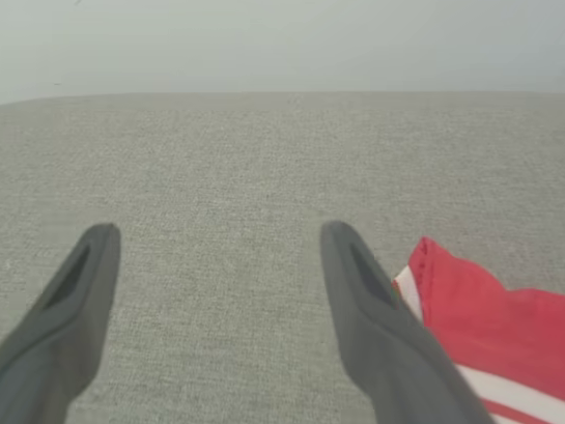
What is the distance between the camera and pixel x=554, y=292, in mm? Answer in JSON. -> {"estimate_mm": 242}
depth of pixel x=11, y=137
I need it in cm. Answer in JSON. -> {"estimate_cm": 41}
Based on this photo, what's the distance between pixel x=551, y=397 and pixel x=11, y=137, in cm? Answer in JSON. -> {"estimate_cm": 42}
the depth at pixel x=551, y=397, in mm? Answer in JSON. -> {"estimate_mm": 200}
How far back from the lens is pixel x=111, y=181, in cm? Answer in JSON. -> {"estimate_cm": 33}
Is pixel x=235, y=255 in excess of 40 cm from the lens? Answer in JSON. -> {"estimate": false}
